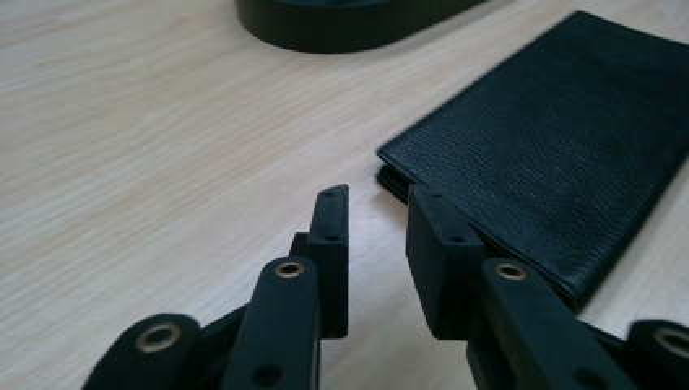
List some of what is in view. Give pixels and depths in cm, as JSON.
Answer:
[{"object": "black wallet", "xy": [554, 147], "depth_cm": 15.4}]

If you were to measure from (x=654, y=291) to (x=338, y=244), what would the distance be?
0.441 ft

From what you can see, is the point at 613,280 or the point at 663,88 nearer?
the point at 613,280

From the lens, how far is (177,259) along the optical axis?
0.464 ft

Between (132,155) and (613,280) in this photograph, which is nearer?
(613,280)

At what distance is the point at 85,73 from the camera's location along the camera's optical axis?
22.0 cm

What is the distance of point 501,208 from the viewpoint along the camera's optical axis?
0.443 ft

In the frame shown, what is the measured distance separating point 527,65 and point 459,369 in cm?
16.0

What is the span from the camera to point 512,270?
71mm

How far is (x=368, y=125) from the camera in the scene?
0.19 m

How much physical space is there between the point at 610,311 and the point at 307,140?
0.481 ft

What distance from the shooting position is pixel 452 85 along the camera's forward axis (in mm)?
210

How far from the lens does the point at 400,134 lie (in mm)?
160

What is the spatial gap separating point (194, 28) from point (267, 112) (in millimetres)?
113

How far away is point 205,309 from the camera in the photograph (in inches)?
5.08

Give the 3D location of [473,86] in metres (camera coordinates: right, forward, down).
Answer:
(0.066, 0.180, -0.055)

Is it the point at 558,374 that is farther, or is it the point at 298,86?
the point at 298,86

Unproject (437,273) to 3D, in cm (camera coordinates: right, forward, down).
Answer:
(2.0, 7.7, 1.7)
